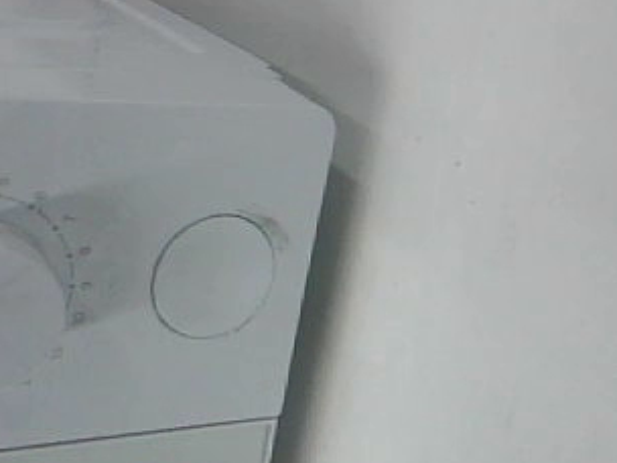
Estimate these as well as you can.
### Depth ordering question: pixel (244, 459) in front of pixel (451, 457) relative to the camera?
No.

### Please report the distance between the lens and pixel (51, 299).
22.4 cm.

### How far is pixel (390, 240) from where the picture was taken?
27.0 cm.

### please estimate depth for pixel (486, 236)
23.9 cm.

